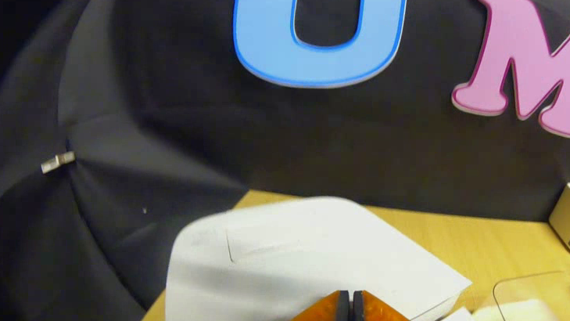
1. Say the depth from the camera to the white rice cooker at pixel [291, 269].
The depth is 20.2cm.
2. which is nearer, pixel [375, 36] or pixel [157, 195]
Pixel [375, 36] is nearer.
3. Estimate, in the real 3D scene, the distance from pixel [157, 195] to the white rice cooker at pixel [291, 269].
roughly 57.4cm
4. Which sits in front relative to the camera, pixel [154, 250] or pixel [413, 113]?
It's pixel [413, 113].
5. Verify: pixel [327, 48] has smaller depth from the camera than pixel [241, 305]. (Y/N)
N
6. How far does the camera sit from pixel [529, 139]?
Estimated at 32.3cm.
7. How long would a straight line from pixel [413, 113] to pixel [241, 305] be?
I get 41.4cm.
